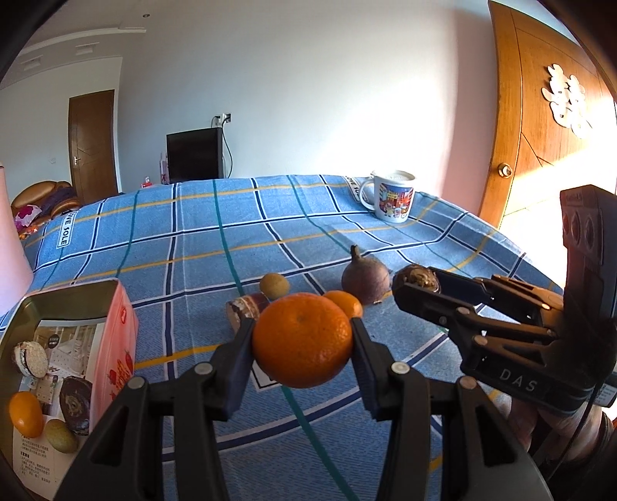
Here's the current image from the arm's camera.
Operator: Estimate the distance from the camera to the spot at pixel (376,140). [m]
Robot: 1.040 meters.
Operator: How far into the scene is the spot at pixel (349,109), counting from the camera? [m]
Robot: 1.028 meters.
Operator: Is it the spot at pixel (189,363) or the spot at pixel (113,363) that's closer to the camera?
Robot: The spot at pixel (113,363).
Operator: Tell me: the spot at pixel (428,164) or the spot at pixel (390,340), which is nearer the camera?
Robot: The spot at pixel (390,340).
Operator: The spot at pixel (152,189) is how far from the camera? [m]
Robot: 0.363 meters.
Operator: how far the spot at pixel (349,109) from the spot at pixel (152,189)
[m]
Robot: 1.084 meters.
